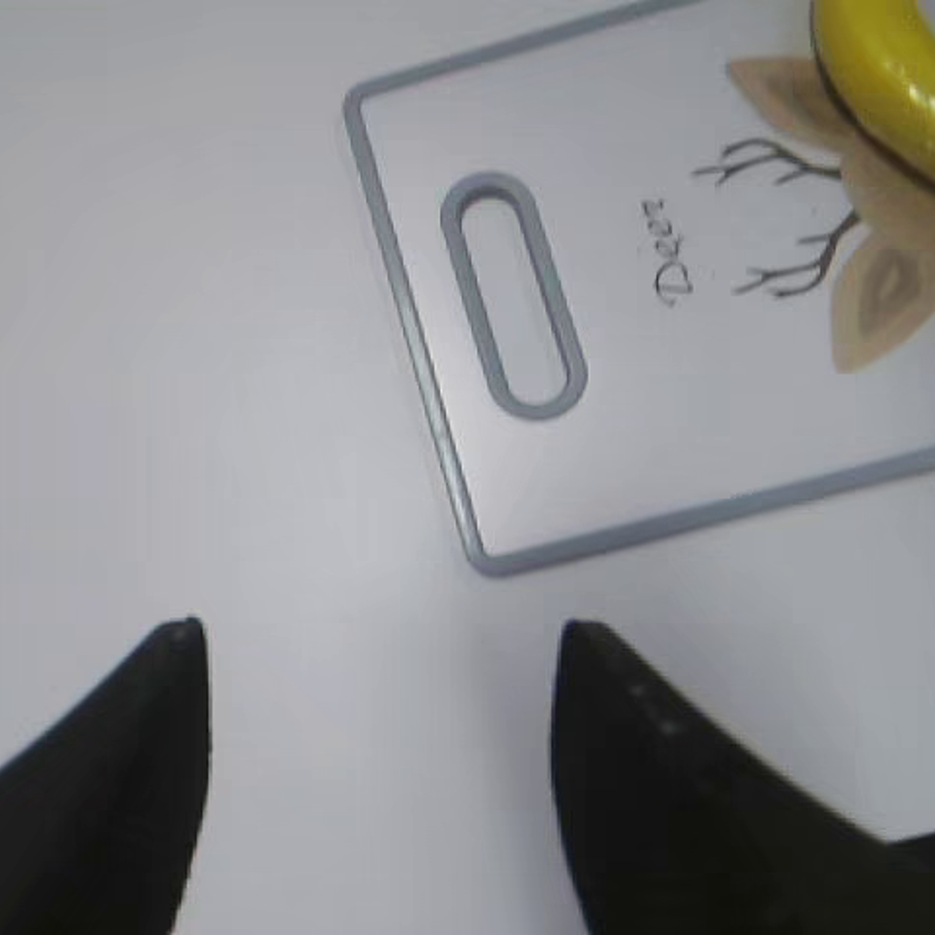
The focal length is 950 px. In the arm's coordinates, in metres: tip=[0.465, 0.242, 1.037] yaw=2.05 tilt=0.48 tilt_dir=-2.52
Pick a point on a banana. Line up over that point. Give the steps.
Banana: at (904, 86)
Where the gripper would land: (418, 599)
Offset right in the picture ≈ 0.178 m
Offset up in the picture ≈ 0.191 m
Picture right, in the arm's axes = (cos(yaw), sin(yaw)) = (cos(2.05), sin(2.05)) = (-0.461, 0.887)
Picture up, in the arm's axes = (-sin(yaw), cos(yaw)) = (-0.887, -0.461)
Move = offset right × picture right + offset up × picture up = 0.178 × (-0.461, 0.887) + 0.191 × (-0.887, -0.461) = (-0.251, 0.070) m
New position = tip + move = (0.465, 0.242) + (-0.251, 0.070) = (0.214, 0.312) m
Distance to move = √((-0.251)² + 0.070²) = 0.261 m
Lined up before the move (within 0.02 m)? 0.261 ≥ 0.02, so no
